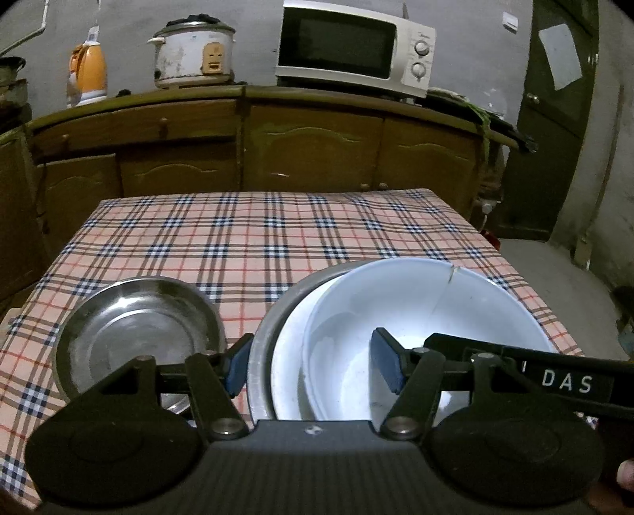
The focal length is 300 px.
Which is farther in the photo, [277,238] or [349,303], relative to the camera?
[277,238]

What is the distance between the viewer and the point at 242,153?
2.384 ft

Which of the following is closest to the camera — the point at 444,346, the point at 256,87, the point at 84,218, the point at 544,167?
the point at 444,346

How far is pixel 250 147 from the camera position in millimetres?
716

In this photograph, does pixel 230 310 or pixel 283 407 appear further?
pixel 230 310

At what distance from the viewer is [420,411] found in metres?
0.065

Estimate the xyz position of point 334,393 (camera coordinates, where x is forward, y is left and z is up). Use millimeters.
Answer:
(133, -9, -59)

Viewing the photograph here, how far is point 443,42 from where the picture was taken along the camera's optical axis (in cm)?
92.5

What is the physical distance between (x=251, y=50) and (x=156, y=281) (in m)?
1.052

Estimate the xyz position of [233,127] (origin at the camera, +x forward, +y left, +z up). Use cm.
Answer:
(66.5, 20.9, 36.2)

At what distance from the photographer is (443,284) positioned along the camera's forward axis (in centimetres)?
15.9

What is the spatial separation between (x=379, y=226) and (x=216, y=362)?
52.0 cm

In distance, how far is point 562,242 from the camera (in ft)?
5.679

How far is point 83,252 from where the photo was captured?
39.3 centimetres

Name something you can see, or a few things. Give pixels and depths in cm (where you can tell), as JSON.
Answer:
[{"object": "wooden sideboard", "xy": [309, 147], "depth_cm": 73.5}, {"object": "table", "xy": [246, 234], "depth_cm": 50.0}, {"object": "rice cooker", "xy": [194, 52], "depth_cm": 63.8}, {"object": "orange kettle", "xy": [87, 71]}, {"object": "dark door", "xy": [555, 111]}, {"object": "separate steel plate", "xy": [135, 337], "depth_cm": 29.4}]

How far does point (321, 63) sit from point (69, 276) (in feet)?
2.529

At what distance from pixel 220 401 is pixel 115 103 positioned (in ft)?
2.830

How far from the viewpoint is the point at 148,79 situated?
89.0 centimetres
